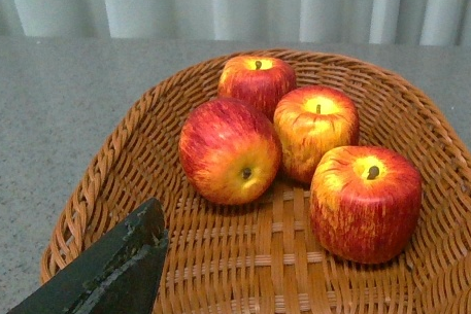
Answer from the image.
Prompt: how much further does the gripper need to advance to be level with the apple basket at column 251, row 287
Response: 8.4 cm

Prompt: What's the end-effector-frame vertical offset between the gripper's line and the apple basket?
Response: down: 14.3 cm

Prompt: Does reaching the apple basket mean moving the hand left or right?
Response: left

